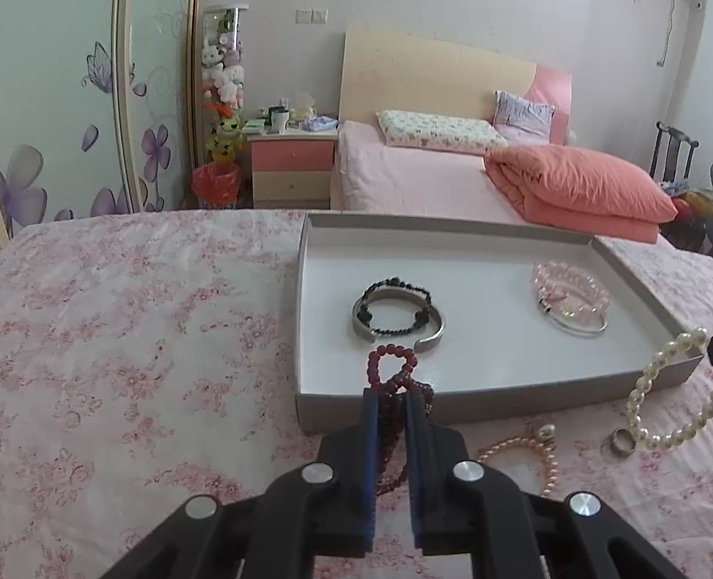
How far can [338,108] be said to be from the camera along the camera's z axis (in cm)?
203.9

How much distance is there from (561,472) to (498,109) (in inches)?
89.08

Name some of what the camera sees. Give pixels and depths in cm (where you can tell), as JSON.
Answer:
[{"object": "silver ring", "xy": [585, 331]}, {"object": "nightstand", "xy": [292, 164], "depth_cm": 188.8}, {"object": "pink pearl necklace", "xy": [522, 453]}, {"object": "pearl bracelet", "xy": [670, 392]}, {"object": "dark red bead string", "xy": [391, 361]}, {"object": "small ring", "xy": [620, 443]}]

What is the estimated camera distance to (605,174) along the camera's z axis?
112.2 centimetres

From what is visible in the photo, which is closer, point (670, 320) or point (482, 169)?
point (670, 320)

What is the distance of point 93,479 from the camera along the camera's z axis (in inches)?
6.06

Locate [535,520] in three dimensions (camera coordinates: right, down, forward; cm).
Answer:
(3.5, 4.6, 5.9)

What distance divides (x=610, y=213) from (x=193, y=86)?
2.165 meters

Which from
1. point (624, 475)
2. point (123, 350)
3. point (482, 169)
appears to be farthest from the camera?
point (482, 169)

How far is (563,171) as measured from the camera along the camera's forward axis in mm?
1114

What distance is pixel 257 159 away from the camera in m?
1.857

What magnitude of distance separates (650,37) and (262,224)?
3.200 metres

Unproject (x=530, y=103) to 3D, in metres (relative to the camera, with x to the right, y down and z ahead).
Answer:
(1.029, -1.154, 1.928)

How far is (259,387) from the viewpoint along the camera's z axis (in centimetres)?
22.3

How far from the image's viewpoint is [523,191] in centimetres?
126.1

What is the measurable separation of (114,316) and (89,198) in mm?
1134

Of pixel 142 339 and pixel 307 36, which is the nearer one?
pixel 142 339

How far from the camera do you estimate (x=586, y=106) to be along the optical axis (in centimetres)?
208.4
